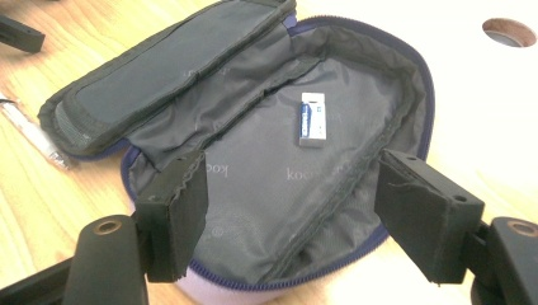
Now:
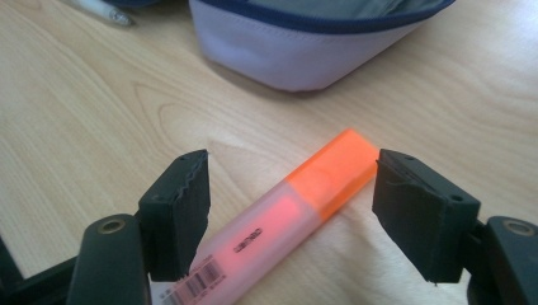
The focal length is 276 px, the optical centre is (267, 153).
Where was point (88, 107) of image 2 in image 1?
out of view
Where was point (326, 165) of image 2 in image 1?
out of view
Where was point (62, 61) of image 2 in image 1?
out of view
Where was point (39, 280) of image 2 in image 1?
on the gripper
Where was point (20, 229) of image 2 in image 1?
out of view
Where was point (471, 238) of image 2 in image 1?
on the gripper
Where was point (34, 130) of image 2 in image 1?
out of view
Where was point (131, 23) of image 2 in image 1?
[73, 163]
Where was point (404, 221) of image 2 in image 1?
on the gripper
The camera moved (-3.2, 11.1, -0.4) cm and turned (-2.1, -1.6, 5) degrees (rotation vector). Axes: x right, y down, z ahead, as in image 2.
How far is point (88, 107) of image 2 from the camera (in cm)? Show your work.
In image 1: out of view, so can't triangulate
Depth ≈ 16.9 cm
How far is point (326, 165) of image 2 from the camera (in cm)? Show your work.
In image 1: out of view, so can't triangulate
Depth ≈ 11.8 cm
